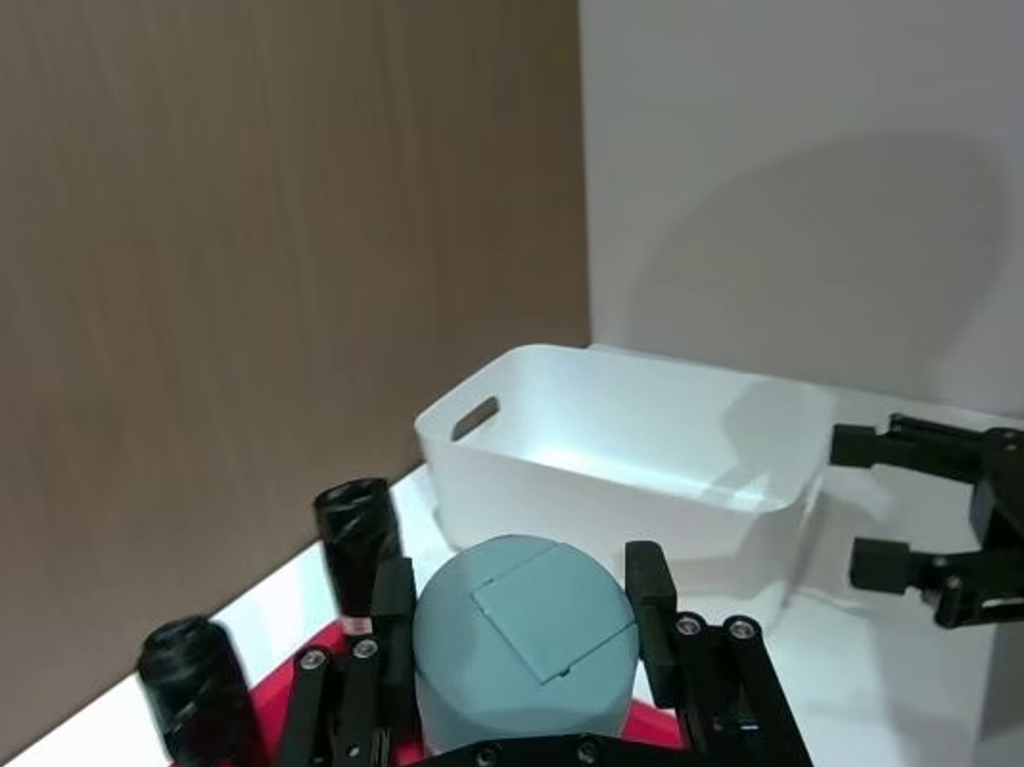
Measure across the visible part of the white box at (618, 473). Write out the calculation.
Physical size ≈ 28.0 cm
Edges: (418, 433), (807, 511)
Size in pixels = √((807 − 418)² + (511 − 433)²) = 397 px
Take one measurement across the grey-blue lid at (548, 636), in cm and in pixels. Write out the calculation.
Physical size ≈ 4.9 cm
Edges: (414, 649), (636, 629)
Size in pixels = √((636 − 414)² + (649 − 629)²) = 223 px
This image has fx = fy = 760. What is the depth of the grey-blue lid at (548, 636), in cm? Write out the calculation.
Depth = focal length × physical size ÷ size in pixels = 760 × 4.9 ÷ 223 = 16.7 cm
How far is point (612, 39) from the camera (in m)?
0.850
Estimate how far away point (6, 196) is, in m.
0.430
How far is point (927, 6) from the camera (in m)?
0.662
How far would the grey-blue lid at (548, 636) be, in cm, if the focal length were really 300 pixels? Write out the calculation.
Depth = focal length × physical size ÷ size in pixels = 300 × 4.9 ÷ 223 = 6.6 cm
